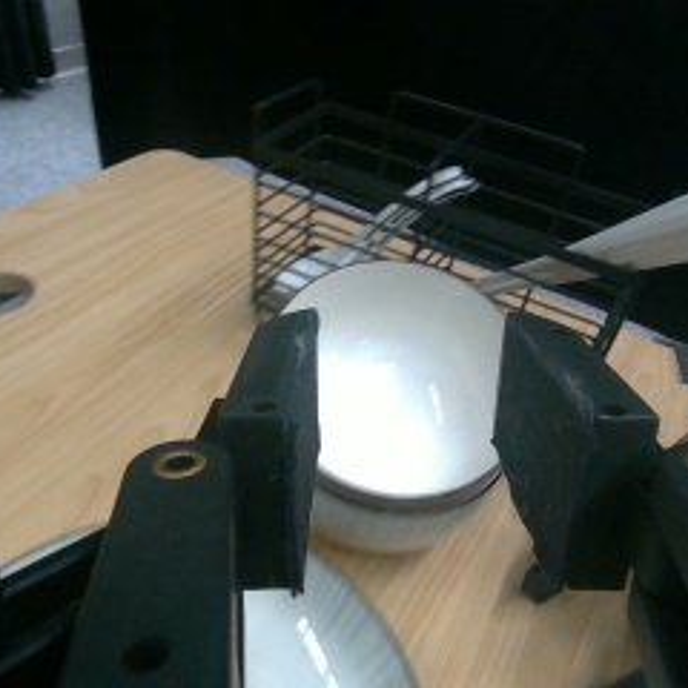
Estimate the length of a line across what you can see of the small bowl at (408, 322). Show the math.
True size ≈ 12.6 cm
Edge pixels: (389, 263), (423, 545)
Apparent size = sqrt((423 - 389)^2 + (545 - 263)^2) = 284 px
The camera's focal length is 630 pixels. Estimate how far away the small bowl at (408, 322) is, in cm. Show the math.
Depth = focal length * true size / apparent size = 630 * 12.6 / 284 = 28.0 cm
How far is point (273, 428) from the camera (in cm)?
7.3
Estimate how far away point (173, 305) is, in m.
0.422
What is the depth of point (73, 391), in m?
0.351
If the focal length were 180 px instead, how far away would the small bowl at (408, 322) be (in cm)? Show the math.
Depth = focal length * true size / apparent size = 180 * 12.6 / 284 = 8.0 cm
